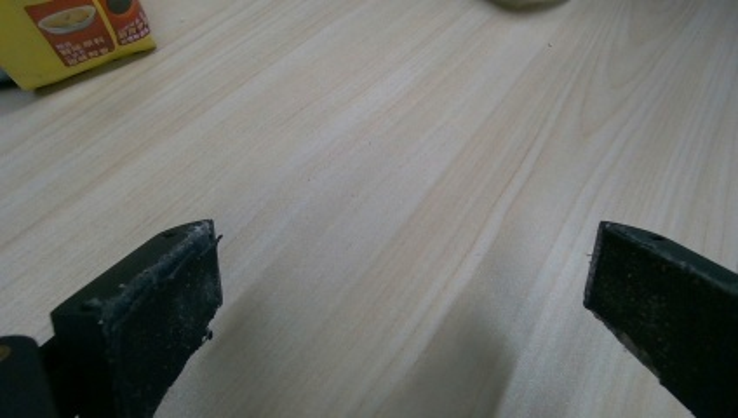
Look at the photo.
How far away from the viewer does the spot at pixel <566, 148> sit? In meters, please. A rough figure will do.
0.15 meters
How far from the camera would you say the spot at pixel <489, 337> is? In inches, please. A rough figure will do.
4 inches
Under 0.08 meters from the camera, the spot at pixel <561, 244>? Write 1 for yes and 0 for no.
0
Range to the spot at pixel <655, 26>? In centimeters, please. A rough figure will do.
20 centimeters
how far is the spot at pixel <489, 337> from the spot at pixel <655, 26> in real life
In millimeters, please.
205 millimeters
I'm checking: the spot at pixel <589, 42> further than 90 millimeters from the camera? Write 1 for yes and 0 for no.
1
